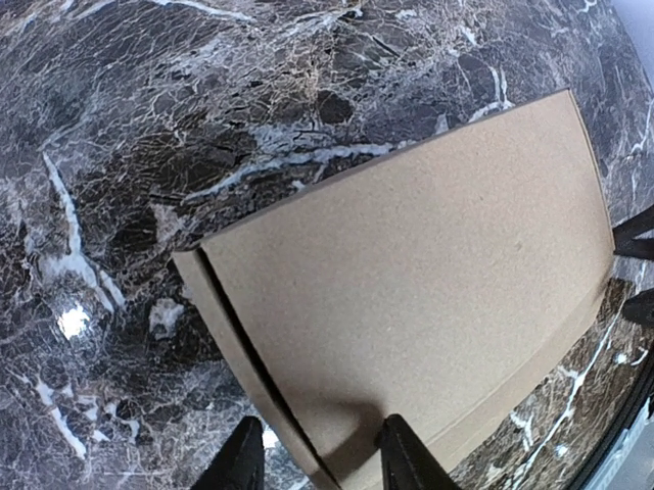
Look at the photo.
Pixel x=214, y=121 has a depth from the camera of 13.0 cm.
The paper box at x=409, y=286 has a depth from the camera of 9.4 cm.
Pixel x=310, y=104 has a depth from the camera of 14.3 cm.
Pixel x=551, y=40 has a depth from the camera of 20.8 cm.
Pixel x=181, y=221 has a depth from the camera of 12.7 cm.
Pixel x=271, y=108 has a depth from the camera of 13.8 cm.
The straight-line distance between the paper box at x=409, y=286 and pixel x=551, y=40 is 26.8 cm.
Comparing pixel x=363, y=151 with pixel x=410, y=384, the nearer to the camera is pixel x=410, y=384.
